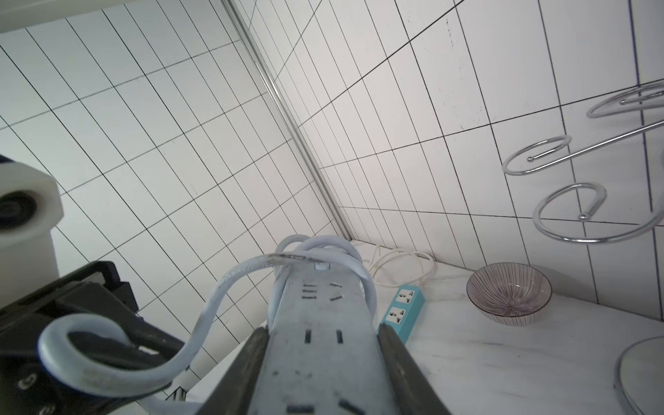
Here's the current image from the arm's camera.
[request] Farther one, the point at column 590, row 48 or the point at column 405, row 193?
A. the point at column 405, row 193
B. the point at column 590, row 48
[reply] A
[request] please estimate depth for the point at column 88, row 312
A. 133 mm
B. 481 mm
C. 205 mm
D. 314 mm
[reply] A
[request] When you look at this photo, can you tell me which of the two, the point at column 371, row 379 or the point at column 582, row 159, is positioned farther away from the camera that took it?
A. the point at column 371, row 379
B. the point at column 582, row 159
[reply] B
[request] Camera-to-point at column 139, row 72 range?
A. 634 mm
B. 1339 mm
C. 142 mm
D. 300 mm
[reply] A
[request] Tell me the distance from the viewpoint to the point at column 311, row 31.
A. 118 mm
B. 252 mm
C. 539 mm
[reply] C
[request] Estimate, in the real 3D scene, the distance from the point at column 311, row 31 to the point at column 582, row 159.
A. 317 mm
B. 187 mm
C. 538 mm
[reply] C
